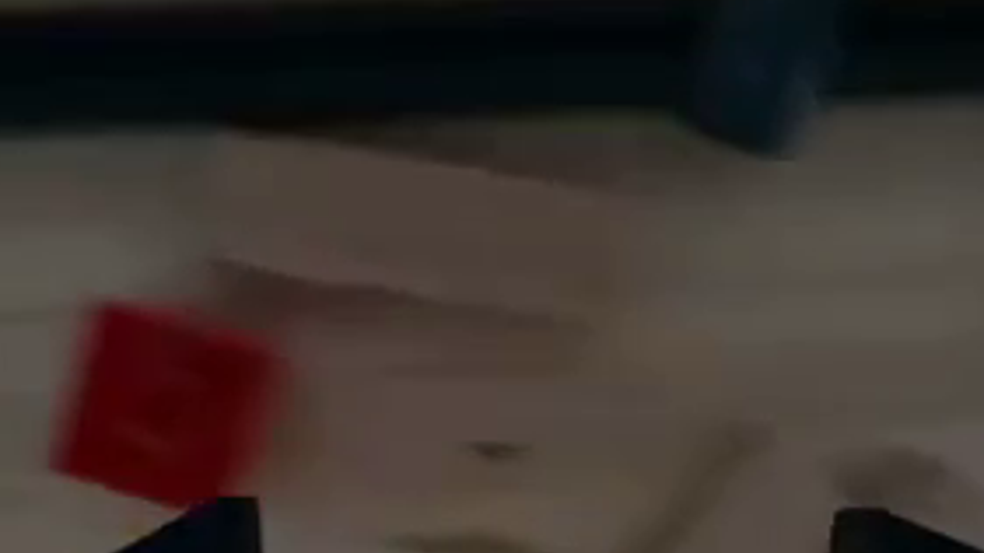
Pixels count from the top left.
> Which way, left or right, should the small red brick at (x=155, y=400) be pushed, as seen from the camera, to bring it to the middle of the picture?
right
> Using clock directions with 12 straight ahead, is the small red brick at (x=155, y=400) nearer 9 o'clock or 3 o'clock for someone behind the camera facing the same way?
9 o'clock
